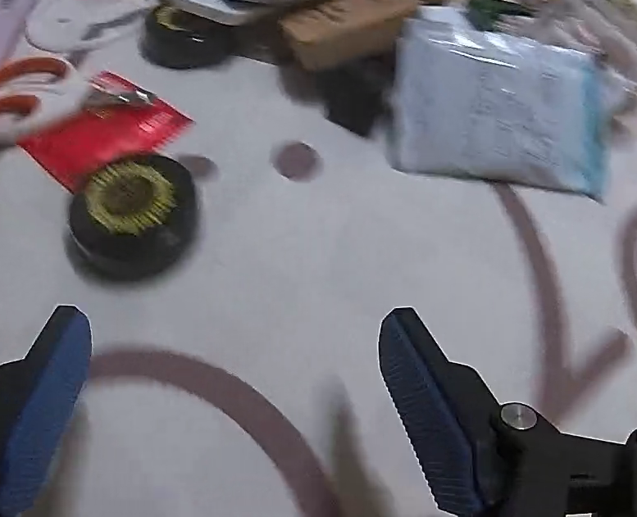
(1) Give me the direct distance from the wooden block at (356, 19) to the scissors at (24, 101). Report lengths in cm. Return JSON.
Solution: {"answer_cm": 16}
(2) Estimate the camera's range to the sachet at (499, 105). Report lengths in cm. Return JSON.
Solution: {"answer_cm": 20}
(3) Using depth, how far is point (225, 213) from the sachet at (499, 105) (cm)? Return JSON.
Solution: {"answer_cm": 12}
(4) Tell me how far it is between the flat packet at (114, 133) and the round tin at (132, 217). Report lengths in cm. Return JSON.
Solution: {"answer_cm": 6}
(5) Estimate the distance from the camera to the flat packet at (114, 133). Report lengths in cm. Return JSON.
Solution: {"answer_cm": 20}
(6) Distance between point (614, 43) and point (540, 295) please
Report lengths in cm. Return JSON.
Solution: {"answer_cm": 14}
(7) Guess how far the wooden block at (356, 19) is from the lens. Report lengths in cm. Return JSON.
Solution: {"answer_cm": 21}
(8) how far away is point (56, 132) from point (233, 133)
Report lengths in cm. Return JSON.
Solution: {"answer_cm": 8}
